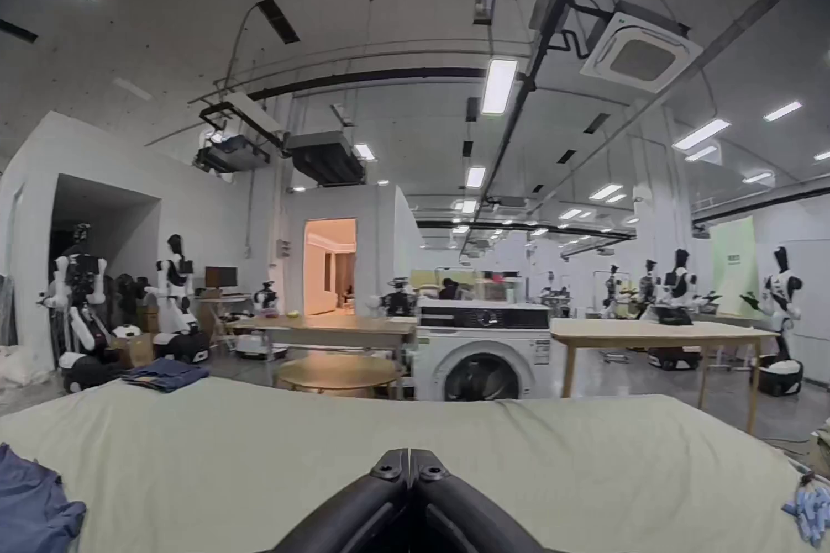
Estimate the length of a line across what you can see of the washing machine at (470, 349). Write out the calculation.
Physical size ~ 58.8 cm
Endpoints: (415, 349), (550, 349)
Apparent size = 550 - 415 = 135 px
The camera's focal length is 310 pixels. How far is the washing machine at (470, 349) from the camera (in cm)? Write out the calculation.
Distance from the camera = focal length * physical size / apparent size = 310 * 58.8 / 135 = 135.0 cm
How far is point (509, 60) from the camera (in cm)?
253.9
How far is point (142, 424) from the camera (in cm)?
55.8
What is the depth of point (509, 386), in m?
1.338
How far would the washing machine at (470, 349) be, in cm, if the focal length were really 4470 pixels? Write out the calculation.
Distance from the camera = focal length * physical size / apparent size = 4470 * 58.8 / 135 = 1946.9 cm
